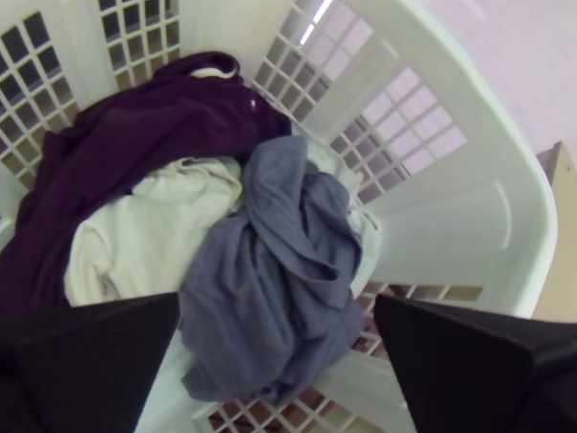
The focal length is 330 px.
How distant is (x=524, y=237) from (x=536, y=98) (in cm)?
31.2

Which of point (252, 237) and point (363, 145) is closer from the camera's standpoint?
point (252, 237)

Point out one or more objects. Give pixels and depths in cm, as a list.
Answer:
- blue-grey cloth (269, 270): 25.0 cm
- white cloth (155, 230): 25.1 cm
- dark cloth (125, 145): 25.2 cm

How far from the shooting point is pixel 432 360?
73 mm

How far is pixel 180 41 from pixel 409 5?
0.769 feet

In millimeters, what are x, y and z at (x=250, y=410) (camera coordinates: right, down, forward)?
(-34, 181, 270)

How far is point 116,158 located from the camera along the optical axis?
248 millimetres

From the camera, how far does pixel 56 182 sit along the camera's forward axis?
0.230m

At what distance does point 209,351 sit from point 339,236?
146 mm

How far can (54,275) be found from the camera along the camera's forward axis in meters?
0.219

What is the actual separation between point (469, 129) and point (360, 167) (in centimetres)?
13.1

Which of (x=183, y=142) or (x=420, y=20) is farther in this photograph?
(x=183, y=142)

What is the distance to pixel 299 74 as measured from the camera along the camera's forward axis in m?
0.328

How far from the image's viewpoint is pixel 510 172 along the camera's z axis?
22.7 cm

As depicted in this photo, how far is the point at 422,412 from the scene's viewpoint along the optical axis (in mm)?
75

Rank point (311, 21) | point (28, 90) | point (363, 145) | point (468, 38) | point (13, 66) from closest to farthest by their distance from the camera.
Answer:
point (13, 66), point (28, 90), point (311, 21), point (363, 145), point (468, 38)

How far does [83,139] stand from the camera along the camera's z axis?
0.837ft

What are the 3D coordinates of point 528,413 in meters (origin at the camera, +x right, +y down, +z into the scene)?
(0.044, 0.036, 0.040)
